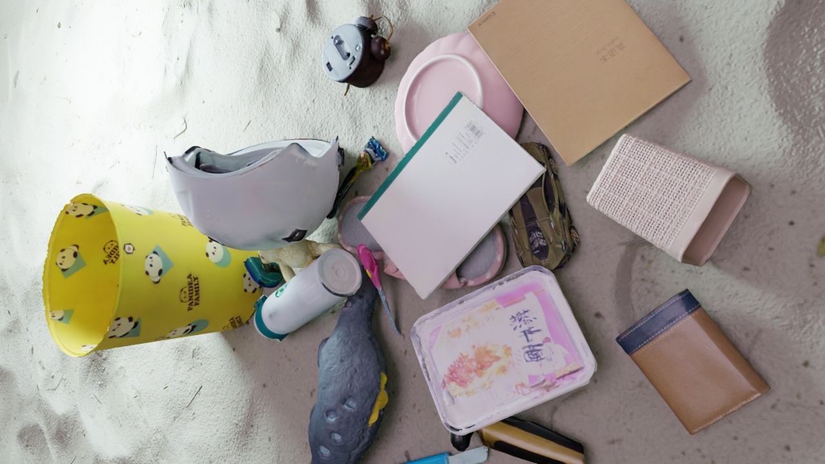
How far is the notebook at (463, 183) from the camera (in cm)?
70.7
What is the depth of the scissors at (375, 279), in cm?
78.0
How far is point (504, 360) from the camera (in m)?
0.62
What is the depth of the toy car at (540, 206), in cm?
67.7
